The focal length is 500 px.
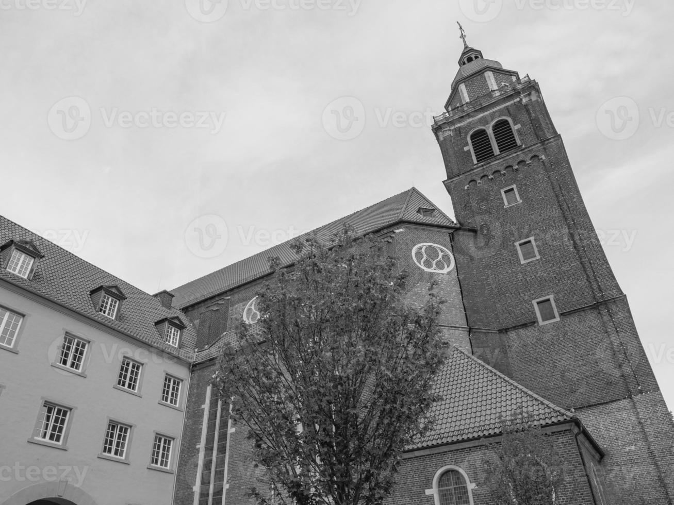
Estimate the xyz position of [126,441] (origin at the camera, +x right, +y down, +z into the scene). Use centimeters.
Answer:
(-865, 775, 2030)

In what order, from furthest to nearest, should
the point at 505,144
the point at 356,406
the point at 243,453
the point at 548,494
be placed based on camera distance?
the point at 505,144 → the point at 243,453 → the point at 548,494 → the point at 356,406

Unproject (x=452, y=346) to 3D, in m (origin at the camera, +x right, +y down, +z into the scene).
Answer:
(4.55, 3.69, 19.52)

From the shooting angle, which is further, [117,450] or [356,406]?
[117,450]

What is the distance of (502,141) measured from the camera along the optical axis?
28.0m

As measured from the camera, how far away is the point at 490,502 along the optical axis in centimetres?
1360

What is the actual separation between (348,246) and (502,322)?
45.7 ft

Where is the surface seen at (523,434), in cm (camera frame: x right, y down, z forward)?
(448, 438, 1189)

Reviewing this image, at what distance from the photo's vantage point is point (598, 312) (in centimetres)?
2027

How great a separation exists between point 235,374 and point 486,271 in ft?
57.0

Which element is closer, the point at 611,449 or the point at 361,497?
the point at 361,497

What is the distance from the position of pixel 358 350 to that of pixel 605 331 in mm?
14820

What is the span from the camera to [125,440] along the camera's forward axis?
20.3 meters

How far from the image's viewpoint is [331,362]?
9297 mm

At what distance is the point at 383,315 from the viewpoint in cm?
997

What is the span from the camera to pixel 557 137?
25859 mm

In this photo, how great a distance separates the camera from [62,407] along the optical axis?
59.9ft

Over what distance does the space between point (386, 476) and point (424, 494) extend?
6.24 metres

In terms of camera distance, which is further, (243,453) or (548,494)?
(243,453)

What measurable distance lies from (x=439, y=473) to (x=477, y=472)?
1206 millimetres

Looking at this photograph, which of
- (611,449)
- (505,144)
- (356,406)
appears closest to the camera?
(356,406)

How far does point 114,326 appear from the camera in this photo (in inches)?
856

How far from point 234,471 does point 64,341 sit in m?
8.85
